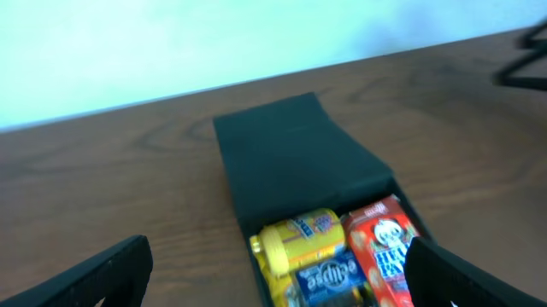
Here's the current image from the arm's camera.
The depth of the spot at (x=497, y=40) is 625 millimetres.
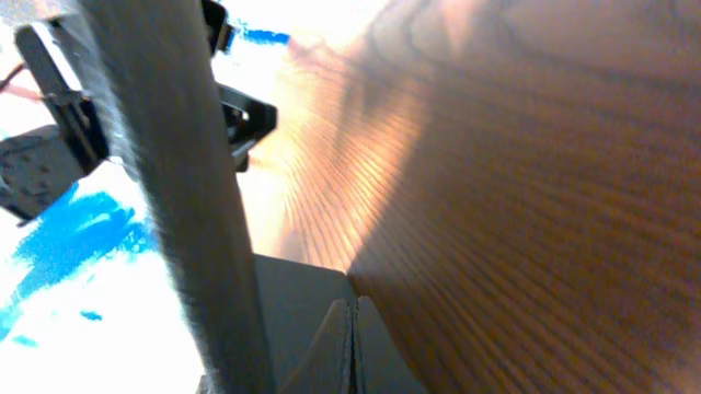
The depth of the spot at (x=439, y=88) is 243 millimetres.
